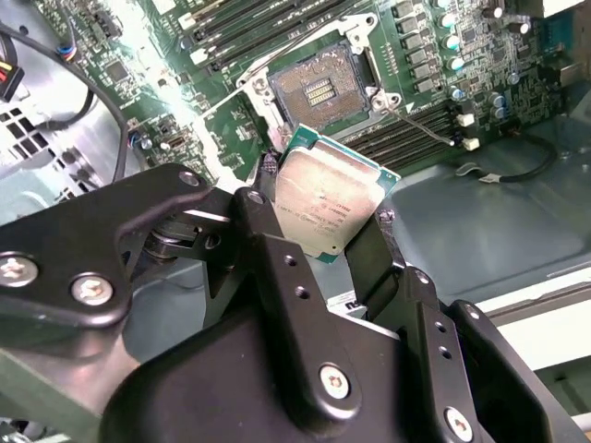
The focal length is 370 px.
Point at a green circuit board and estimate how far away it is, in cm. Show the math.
Position in the image: (142, 48)
Edges: (105, 89), (548, 89)
Span in pixels = 548 - 105 = 443 px
Physical span ≈ 31.6 cm
Depth = focal length × physical span / span in pixels = 370 × 31.6 / 443 = 26.4 cm
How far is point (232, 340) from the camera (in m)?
0.070
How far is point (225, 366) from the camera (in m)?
0.064
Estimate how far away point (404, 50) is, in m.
0.246
